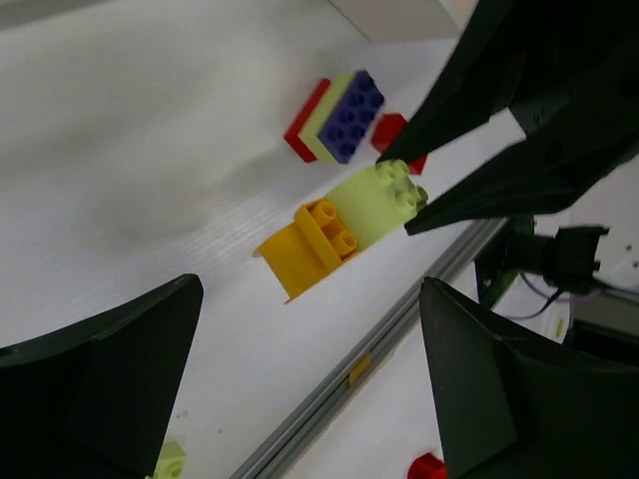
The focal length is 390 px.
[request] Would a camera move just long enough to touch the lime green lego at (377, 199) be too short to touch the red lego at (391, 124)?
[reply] Yes
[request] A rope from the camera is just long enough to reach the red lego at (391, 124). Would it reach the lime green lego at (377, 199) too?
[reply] Yes
